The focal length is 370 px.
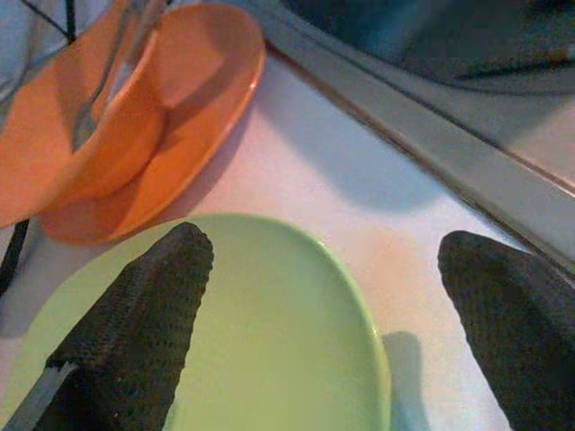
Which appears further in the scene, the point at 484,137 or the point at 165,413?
the point at 484,137

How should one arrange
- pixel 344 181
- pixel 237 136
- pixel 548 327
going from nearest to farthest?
1. pixel 548 327
2. pixel 344 181
3. pixel 237 136

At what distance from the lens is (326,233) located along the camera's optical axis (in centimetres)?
15.8

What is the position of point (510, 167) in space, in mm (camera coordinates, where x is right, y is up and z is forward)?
(78, 18, 129)

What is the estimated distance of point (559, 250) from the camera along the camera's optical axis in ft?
0.373

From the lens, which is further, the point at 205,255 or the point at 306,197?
the point at 306,197

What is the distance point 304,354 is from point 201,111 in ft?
0.559

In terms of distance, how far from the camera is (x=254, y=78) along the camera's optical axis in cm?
21.6

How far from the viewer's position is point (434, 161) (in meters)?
0.145

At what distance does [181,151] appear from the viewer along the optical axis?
227 mm

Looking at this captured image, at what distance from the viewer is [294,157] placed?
0.189 metres

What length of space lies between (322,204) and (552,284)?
10.7 cm

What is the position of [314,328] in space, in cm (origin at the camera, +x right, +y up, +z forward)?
(0.8, -4.2, 13.8)

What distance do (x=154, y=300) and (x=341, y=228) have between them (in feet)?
0.324

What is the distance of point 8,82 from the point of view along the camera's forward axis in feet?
1.186

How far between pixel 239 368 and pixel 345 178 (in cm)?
9.5

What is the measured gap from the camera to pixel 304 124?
0.195m

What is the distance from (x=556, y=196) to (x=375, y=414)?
0.305ft

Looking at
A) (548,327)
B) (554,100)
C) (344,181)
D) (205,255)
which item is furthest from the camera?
(344,181)

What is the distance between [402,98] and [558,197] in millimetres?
78

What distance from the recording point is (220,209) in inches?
7.80

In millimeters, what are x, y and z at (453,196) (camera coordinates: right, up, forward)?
(61, 8, 136)

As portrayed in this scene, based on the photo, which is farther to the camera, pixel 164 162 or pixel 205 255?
pixel 164 162
